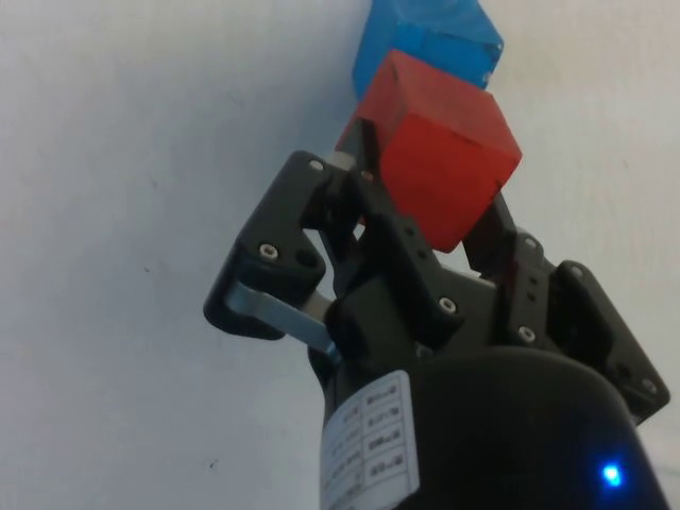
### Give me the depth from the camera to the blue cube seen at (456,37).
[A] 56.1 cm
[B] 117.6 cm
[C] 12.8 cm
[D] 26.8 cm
D

